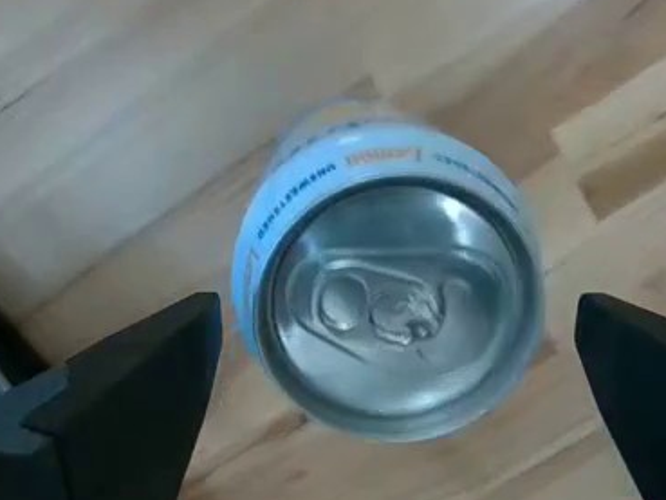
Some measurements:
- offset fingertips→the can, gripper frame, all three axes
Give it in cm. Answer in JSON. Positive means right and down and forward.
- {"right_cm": -0.4, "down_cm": -1.0, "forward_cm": -0.1}
